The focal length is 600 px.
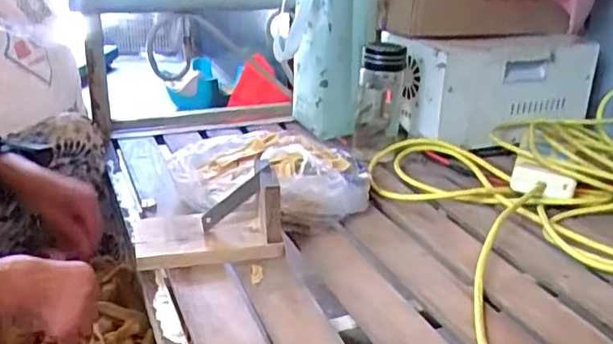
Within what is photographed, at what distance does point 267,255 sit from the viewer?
0.658 metres

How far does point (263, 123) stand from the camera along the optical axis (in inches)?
42.18

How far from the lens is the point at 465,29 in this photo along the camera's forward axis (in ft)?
3.278

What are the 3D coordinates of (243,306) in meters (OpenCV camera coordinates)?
(-0.061, 0.130, 0.584)

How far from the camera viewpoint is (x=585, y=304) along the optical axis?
0.612 metres

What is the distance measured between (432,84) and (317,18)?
214 millimetres

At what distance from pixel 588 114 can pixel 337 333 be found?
27.27 inches

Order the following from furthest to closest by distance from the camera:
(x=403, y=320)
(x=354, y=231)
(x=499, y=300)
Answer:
(x=354, y=231) → (x=499, y=300) → (x=403, y=320)

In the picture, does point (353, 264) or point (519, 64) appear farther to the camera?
point (519, 64)

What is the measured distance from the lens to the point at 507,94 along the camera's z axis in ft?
3.164

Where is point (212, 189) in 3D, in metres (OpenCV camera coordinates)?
(-0.119, 0.023, 0.762)

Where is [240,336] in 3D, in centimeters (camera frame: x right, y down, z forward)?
(-5.9, 14.8, 54.4)

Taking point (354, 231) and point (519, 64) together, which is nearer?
point (354, 231)

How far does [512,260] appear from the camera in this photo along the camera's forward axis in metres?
0.695

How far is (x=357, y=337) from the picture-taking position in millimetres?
584

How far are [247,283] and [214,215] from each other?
103mm

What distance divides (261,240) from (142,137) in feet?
1.412

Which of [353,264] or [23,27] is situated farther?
[23,27]

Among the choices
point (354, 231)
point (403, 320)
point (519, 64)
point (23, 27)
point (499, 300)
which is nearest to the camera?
point (403, 320)

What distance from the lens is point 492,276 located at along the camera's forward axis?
2.145 feet

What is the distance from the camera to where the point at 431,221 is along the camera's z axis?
77.8 centimetres

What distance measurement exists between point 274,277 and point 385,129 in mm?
394

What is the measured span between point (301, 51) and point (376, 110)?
0.191 metres
